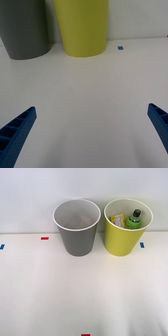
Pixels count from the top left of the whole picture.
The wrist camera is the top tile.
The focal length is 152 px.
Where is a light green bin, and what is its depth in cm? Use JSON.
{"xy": [82, 18], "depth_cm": 45.9}
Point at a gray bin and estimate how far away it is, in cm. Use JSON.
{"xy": [24, 25], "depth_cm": 48.8}
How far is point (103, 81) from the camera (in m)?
0.38
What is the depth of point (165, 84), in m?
0.35
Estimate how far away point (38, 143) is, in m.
0.23
